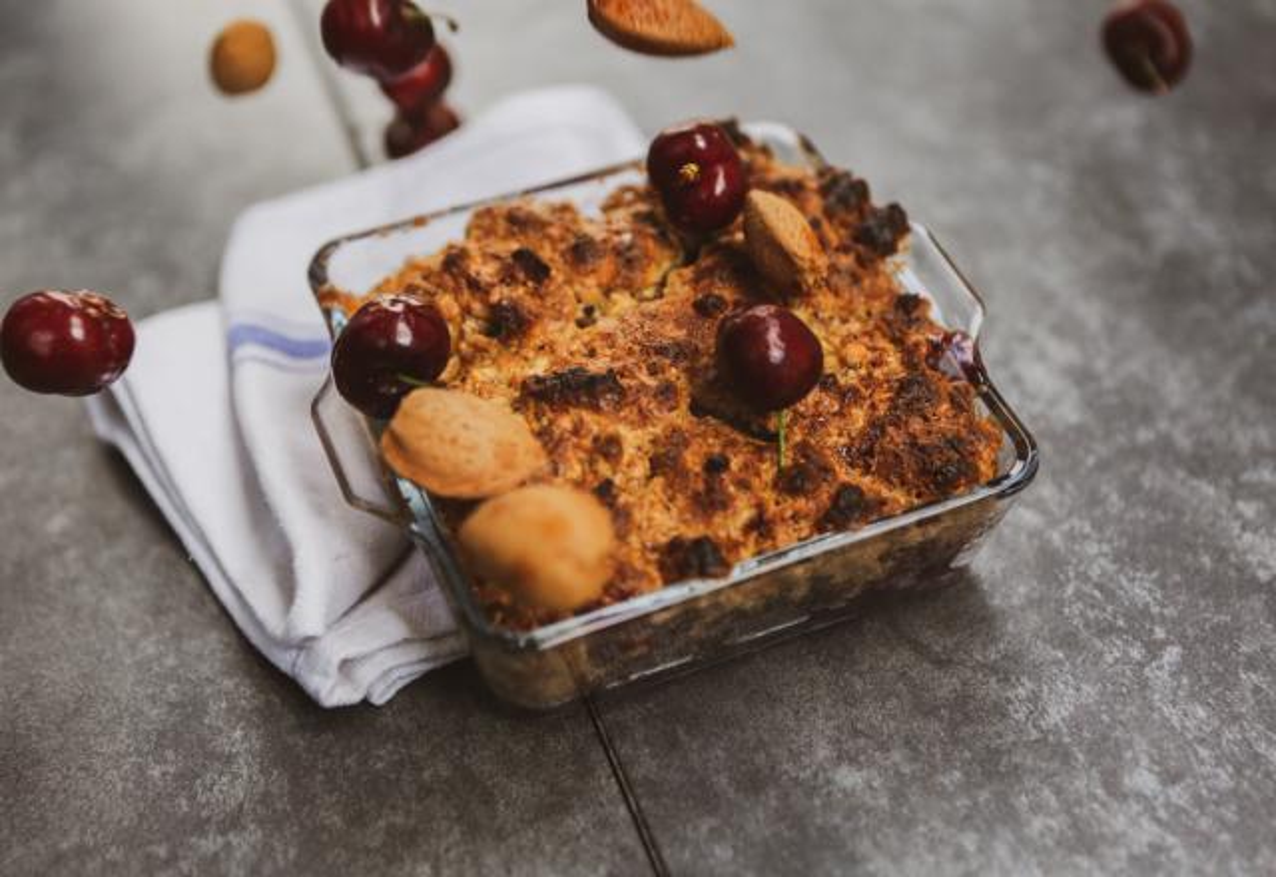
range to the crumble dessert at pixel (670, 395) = 17.0 inches
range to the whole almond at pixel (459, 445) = 15.8 inches
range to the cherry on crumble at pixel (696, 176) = 18.0 inches
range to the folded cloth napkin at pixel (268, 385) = 19.1 inches
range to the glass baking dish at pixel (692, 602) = 16.0 inches
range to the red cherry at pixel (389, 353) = 16.5 inches
